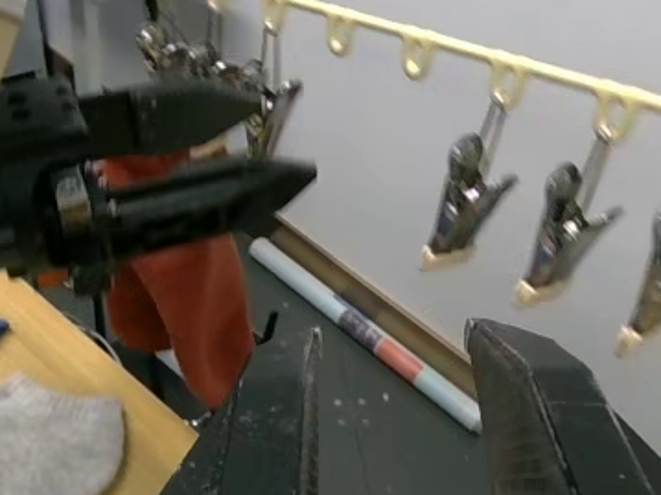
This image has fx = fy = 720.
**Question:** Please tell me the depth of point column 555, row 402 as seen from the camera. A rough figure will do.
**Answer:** 7 cm.

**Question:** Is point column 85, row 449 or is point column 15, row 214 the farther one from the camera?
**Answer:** Point column 85, row 449.

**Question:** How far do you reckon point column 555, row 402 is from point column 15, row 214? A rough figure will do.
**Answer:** 20 cm.

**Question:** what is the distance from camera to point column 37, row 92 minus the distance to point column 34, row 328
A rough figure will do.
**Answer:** -22 cm.

